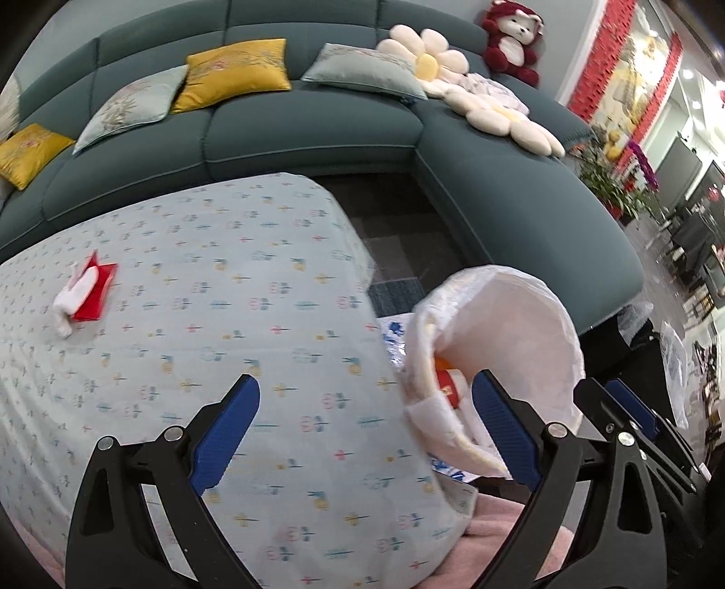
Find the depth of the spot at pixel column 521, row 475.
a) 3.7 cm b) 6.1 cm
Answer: b) 6.1 cm
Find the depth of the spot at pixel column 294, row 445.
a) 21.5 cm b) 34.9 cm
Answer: a) 21.5 cm
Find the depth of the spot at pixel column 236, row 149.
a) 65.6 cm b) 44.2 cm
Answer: a) 65.6 cm
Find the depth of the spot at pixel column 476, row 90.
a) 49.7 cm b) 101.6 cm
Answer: b) 101.6 cm
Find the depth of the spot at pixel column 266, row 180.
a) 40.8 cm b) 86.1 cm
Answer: a) 40.8 cm
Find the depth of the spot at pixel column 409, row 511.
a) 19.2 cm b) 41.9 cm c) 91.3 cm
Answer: a) 19.2 cm
